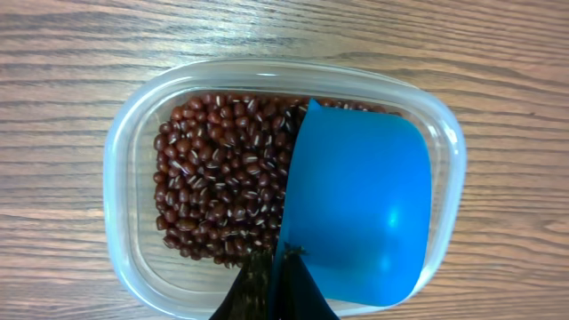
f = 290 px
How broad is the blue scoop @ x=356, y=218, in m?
~0.048m

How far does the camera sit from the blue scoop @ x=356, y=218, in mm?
~92mm

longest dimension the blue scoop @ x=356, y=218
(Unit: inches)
~2.7in

